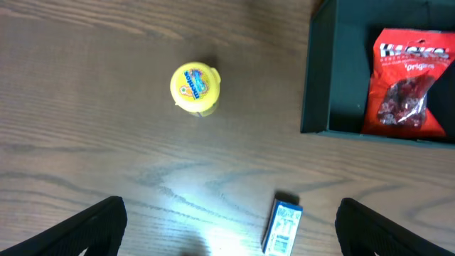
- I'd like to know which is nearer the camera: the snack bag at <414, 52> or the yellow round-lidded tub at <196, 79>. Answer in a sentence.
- Between the snack bag at <414, 52> and the yellow round-lidded tub at <196, 79>, the lens is nearest to the yellow round-lidded tub.
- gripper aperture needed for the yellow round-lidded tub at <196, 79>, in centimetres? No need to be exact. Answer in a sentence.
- The span of the yellow round-lidded tub at <196, 79> from edge to edge is 6 centimetres.
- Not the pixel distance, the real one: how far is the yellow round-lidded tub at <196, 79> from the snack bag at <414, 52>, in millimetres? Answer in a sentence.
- From the yellow round-lidded tub at <196, 79> to the snack bag at <414, 52> it is 301 millimetres.
